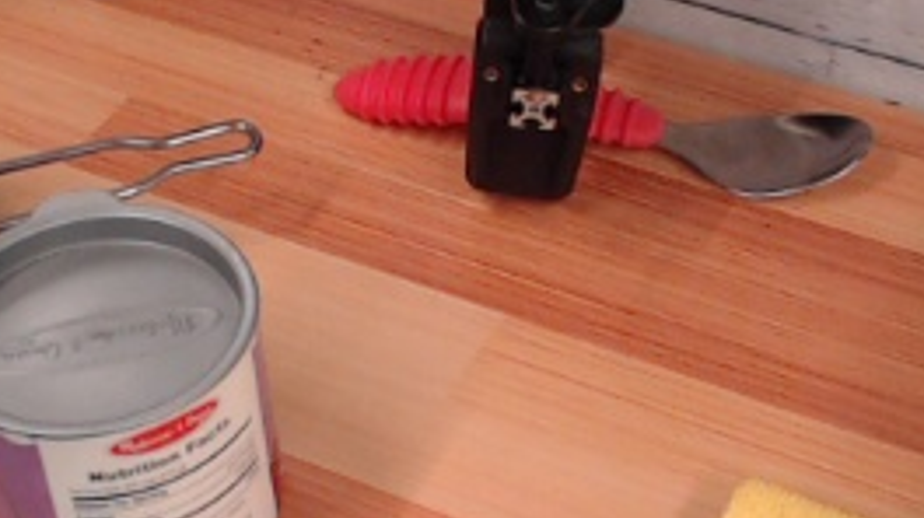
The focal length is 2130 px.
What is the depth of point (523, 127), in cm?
49.9
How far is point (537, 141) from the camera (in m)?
0.501
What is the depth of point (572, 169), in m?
0.499
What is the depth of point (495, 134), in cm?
50.1
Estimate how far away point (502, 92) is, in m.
0.481
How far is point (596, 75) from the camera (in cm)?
47.6
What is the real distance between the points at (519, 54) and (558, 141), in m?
0.034
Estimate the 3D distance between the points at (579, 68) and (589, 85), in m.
0.005
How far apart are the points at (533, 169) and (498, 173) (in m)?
0.008
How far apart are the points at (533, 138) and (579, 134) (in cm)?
1.6
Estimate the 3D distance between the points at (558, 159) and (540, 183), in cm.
0.9
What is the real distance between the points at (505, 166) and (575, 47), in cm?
4.4
